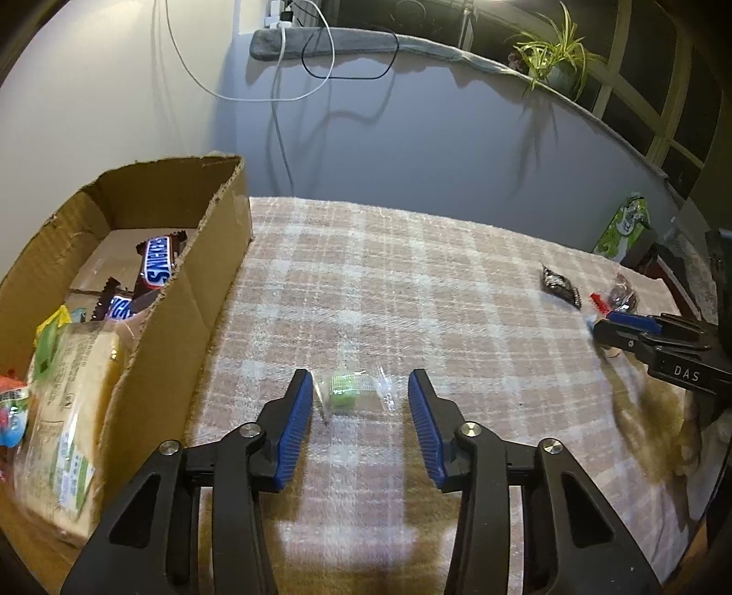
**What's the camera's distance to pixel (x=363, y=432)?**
about 12.2 cm

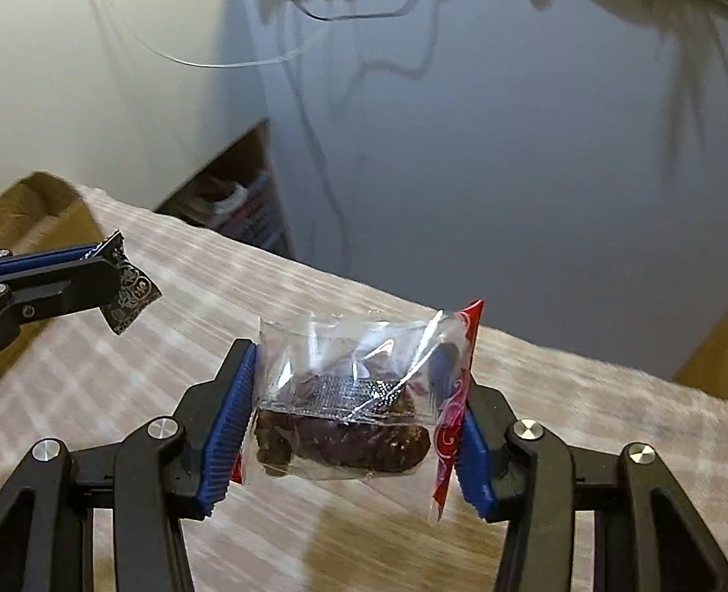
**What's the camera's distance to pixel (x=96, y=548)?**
about 15.5 cm

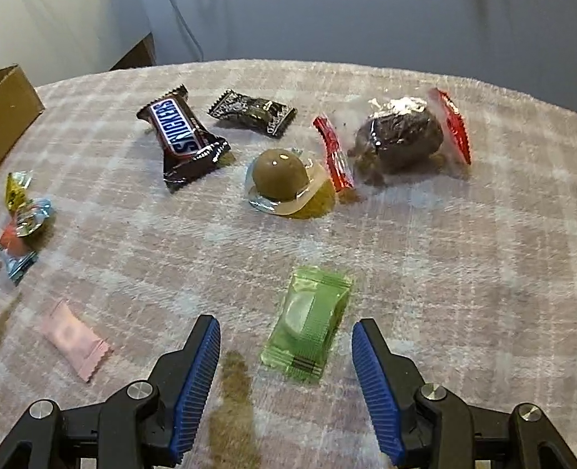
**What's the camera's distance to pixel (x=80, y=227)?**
about 18.3 cm

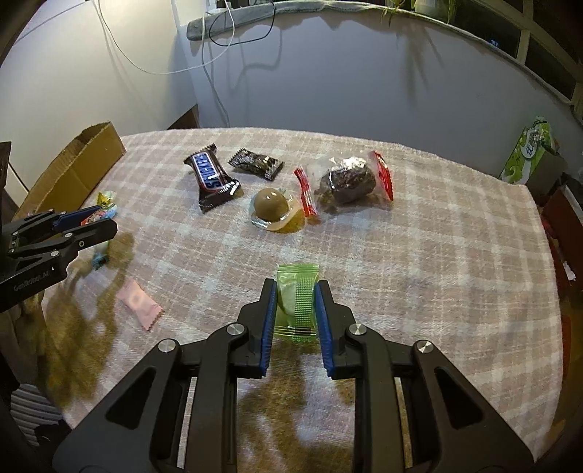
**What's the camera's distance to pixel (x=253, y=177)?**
about 21.2 cm

